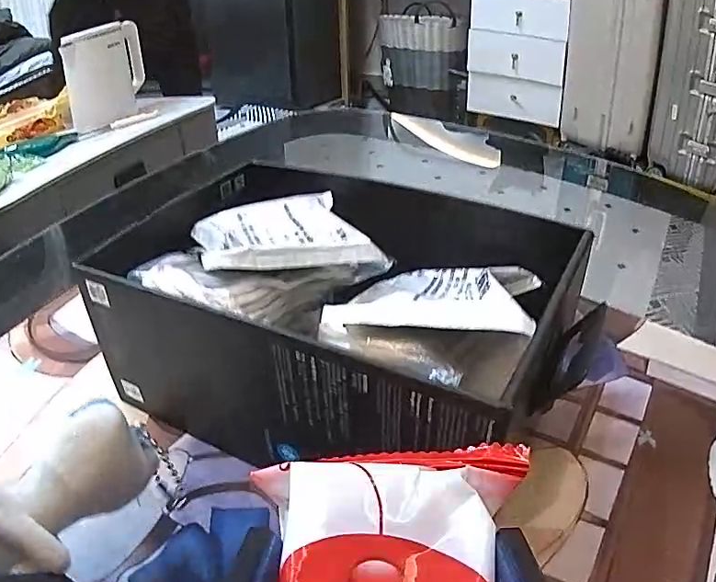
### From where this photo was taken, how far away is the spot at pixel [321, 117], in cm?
67.3 centimetres

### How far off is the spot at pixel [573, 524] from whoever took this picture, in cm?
18.3 centimetres

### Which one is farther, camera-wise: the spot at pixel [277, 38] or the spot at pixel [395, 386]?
the spot at pixel [277, 38]

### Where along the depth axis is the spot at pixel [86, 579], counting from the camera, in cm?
16.7 centimetres

